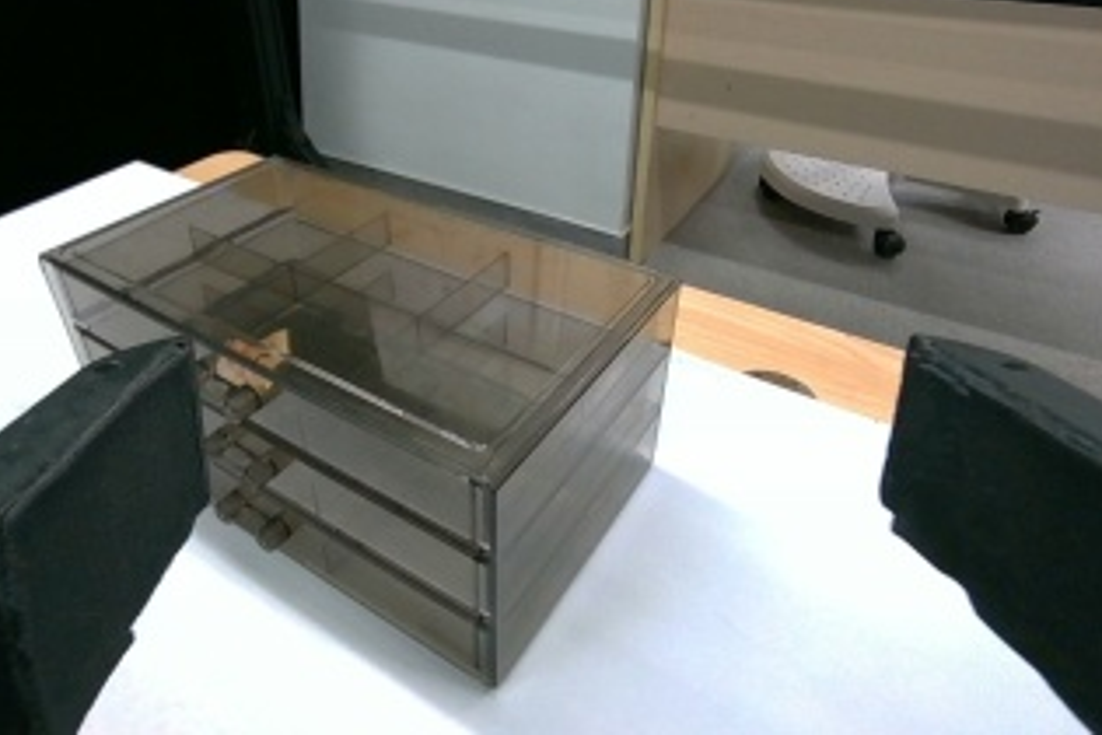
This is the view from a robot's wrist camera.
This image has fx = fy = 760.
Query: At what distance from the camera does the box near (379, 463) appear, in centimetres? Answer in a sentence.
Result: In camera coordinates, the box near (379, 463) has a depth of 24.0 centimetres.
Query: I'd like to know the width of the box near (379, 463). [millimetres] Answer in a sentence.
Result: The true width of the box near (379, 463) is 160 millimetres.
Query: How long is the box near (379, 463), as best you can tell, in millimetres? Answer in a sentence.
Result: Based on the photo, the length of the box near (379, 463) is estimated at 248 millimetres.
